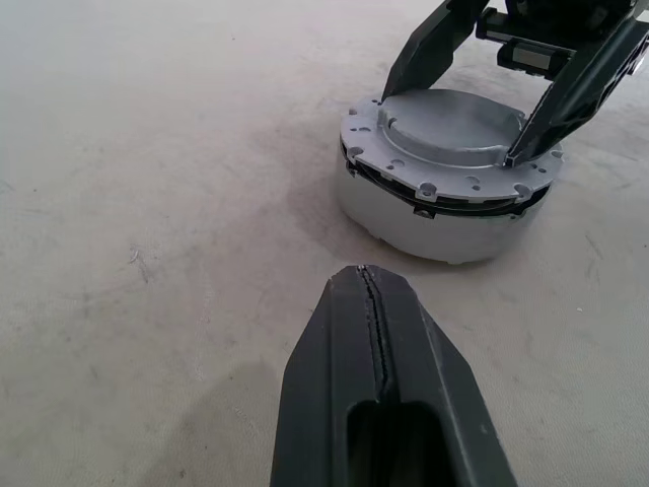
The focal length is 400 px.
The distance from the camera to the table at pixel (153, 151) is 20 cm.
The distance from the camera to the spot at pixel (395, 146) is 17 cm.
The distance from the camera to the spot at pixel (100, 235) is 16 cm.
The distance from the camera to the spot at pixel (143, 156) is 20 cm.
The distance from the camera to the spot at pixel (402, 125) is 17 cm.
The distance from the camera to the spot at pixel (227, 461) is 11 cm.
